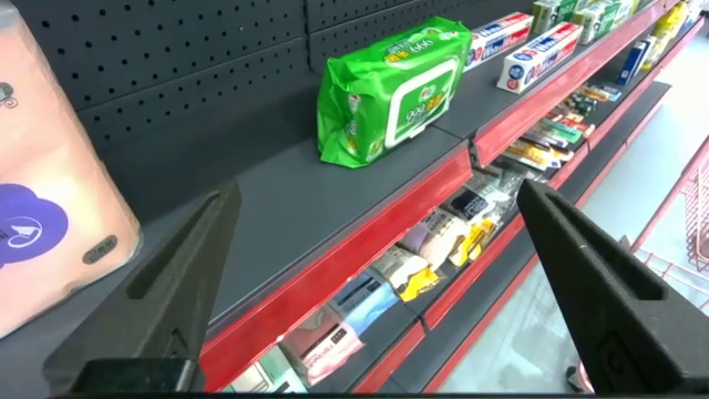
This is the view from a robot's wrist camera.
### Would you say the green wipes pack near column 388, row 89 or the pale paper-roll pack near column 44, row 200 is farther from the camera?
the green wipes pack

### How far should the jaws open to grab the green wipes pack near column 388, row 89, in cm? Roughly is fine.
11 cm

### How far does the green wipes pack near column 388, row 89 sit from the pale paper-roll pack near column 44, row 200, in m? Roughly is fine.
0.28 m

